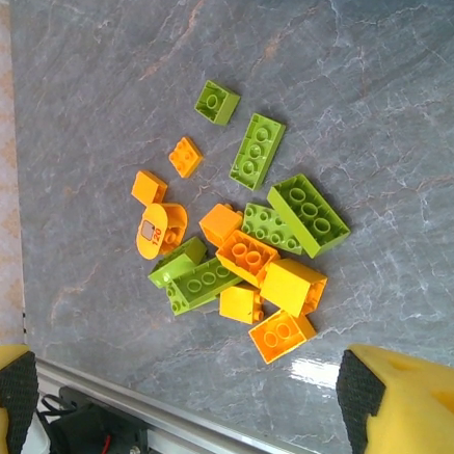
- To get the lime green brick @ (186, 257) sliding away from the lime green lego @ (318, 228), which side of it do I hit, left or right, camera view?
- Right
- To pass between the lime green lego @ (318, 228) and the lime green brick @ (186, 257) without going around either, which side of the lime green brick @ (186, 257) should the fingers skim past, right or left?
- Right
